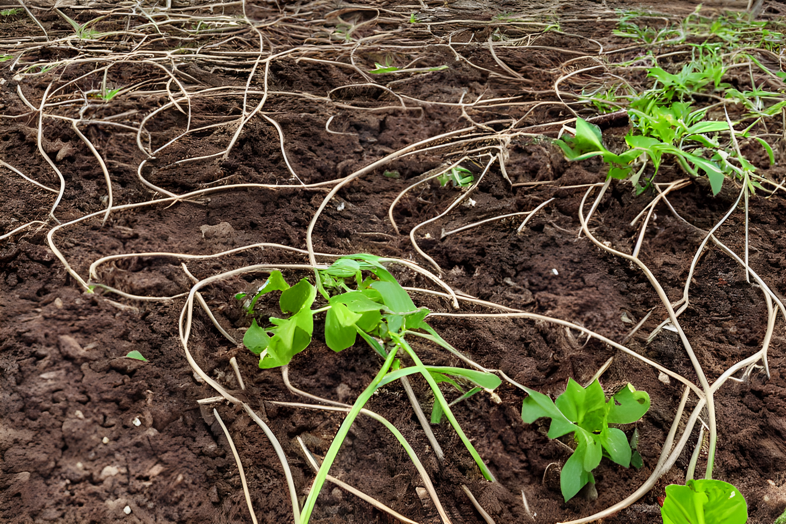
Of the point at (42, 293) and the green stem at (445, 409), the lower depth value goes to the green stem at (445, 409).
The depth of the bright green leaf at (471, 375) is 47.0 cm.
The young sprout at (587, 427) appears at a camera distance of 47.5 cm.
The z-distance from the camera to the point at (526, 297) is 62.1 cm.
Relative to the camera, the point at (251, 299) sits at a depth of 59.8 cm.
